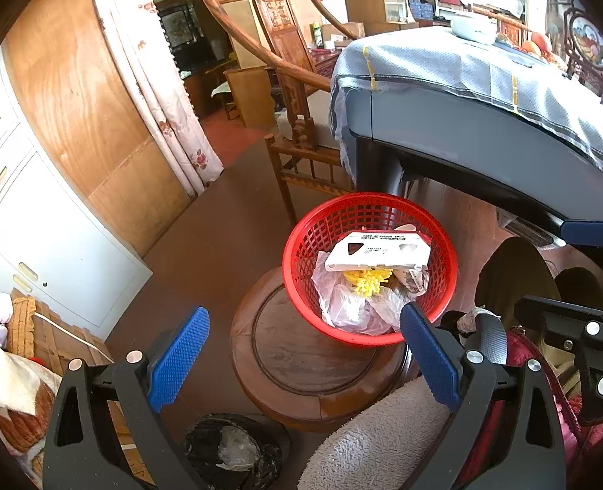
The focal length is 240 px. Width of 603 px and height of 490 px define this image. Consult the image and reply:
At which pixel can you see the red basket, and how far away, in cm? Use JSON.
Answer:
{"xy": [304, 238], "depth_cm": 31.3}

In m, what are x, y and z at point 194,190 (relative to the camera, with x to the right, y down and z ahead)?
(-0.727, -0.368, 1.494)

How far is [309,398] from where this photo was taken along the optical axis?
0.332 m

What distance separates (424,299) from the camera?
0.889 feet

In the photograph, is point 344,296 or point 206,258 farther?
point 206,258

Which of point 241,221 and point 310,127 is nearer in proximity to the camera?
point 310,127

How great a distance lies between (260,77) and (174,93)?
86.7 cm

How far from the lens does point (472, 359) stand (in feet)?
0.199

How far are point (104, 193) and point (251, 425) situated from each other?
1.314 m

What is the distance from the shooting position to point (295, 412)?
0.320 metres

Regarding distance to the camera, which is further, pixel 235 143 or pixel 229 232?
pixel 235 143

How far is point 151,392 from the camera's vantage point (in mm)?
54

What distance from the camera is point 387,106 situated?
0.217 metres

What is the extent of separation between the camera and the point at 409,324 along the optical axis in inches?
3.81

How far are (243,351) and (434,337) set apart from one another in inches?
15.31

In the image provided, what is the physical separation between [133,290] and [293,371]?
103.8 centimetres

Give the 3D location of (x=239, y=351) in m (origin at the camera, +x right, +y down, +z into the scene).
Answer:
(-0.113, 0.193, 0.397)

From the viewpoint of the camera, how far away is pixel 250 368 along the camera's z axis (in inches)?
14.78

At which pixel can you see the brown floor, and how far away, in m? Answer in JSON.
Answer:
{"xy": [210, 254], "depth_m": 1.093}
